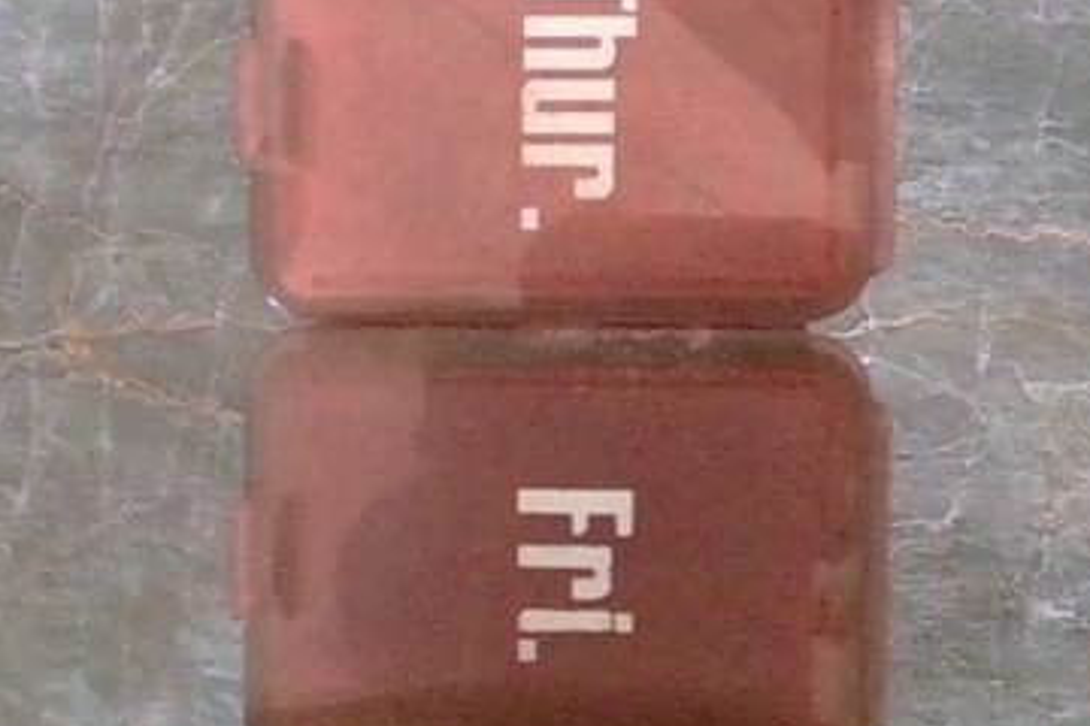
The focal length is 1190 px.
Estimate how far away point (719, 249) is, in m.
0.071
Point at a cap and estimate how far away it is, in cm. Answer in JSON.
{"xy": [543, 92], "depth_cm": 7.1}
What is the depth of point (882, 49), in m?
0.072
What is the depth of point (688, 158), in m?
0.071
